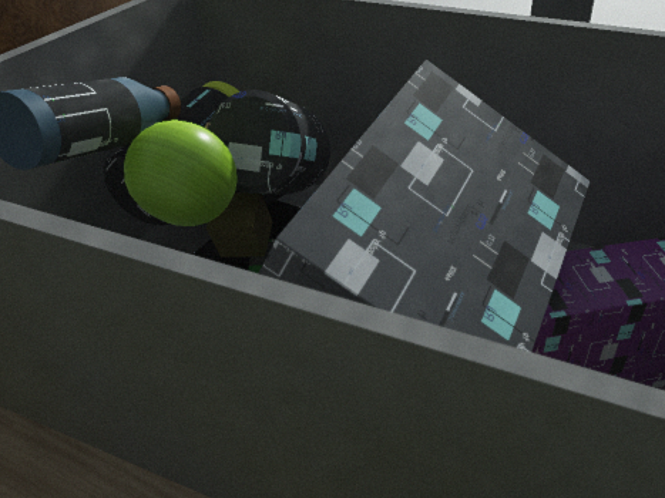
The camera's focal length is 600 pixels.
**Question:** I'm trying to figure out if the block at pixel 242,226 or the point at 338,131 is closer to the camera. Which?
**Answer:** The block at pixel 242,226.

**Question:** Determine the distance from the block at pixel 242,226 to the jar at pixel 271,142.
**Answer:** ~3.1 inches.

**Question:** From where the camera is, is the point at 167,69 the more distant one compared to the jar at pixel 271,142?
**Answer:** Yes.

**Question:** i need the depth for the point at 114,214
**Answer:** ~24.8 inches.

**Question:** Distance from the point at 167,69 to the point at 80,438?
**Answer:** ~14.9 inches.

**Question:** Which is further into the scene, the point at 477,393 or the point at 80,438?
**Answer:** The point at 80,438.

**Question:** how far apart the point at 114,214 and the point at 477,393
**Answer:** ~19.5 inches.

